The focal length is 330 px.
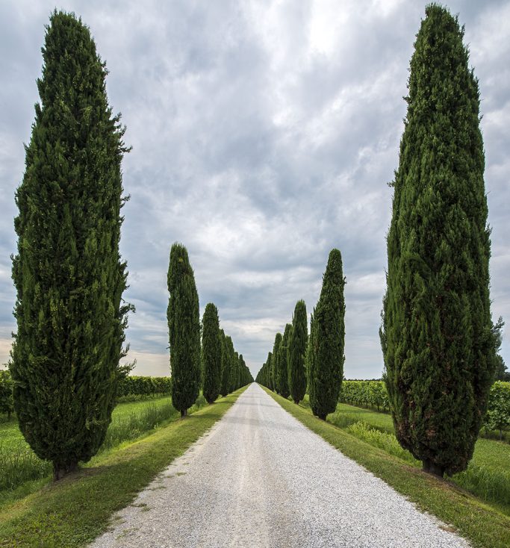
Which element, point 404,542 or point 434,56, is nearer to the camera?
point 404,542

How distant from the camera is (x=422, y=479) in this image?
5629 mm

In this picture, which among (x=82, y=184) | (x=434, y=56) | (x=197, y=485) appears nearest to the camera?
(x=197, y=485)

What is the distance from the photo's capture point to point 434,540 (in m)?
3.42

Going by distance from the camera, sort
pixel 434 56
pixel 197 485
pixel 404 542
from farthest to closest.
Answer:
1. pixel 434 56
2. pixel 197 485
3. pixel 404 542

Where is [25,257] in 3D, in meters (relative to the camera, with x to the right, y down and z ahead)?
(-3.92, -0.27, 5.69)

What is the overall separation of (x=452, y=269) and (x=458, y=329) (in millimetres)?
1109

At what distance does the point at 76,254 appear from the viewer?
5770 millimetres

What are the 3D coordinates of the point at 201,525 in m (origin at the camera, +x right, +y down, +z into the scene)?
(-0.59, 2.73, 3.64)

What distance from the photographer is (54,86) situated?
20.6ft

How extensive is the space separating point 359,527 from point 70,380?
15.6 ft

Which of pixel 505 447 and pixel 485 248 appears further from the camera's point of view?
pixel 505 447

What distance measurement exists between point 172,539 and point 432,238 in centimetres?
636

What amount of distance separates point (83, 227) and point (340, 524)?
19.2ft

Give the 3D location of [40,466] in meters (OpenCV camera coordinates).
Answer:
(-4.39, 3.95, 6.84)

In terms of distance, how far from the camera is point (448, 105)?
697 centimetres

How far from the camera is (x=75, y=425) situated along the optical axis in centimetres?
564

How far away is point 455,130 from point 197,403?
20943 mm

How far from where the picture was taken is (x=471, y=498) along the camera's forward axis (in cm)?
533

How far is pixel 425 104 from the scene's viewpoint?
7.17 metres

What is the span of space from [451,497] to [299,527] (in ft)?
8.62

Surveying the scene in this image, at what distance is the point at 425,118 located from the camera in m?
7.23

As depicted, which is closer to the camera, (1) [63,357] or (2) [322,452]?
(1) [63,357]
